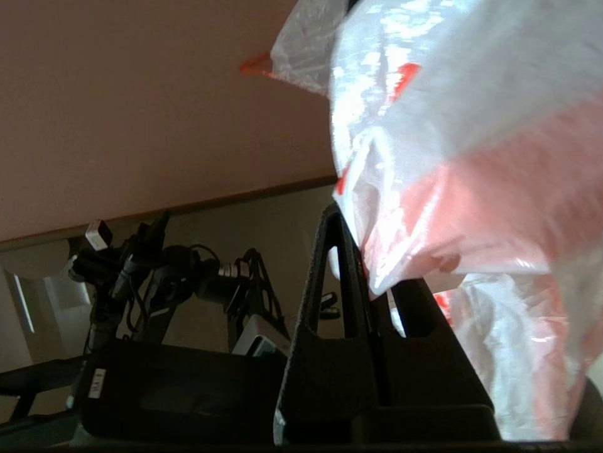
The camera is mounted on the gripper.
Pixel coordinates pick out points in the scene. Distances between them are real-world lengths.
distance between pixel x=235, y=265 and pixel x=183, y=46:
0.44 metres.
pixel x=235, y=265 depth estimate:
0.82 metres.
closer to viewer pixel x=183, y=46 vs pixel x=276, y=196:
Pixel x=183, y=46.
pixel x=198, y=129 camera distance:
0.87 metres.
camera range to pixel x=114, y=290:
0.76 metres.
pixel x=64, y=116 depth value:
0.76 metres.
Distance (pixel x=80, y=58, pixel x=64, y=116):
0.11 metres.
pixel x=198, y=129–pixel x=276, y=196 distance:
0.23 metres.
